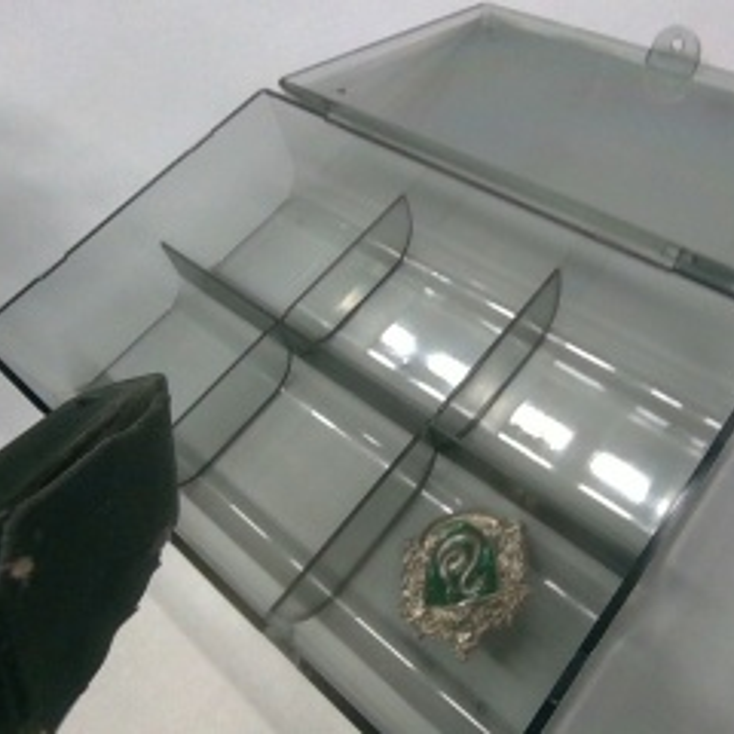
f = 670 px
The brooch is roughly 0.03m across.
